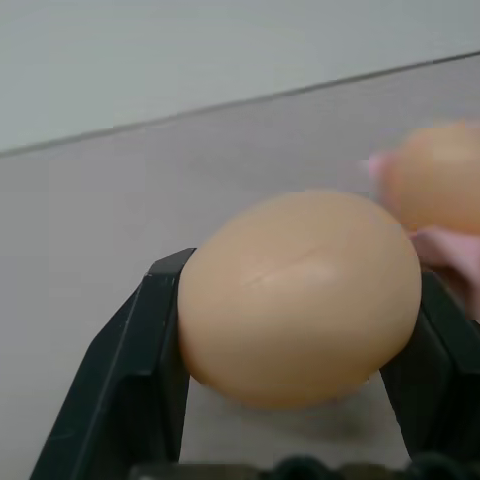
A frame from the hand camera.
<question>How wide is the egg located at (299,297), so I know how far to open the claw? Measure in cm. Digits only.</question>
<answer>4.3</answer>
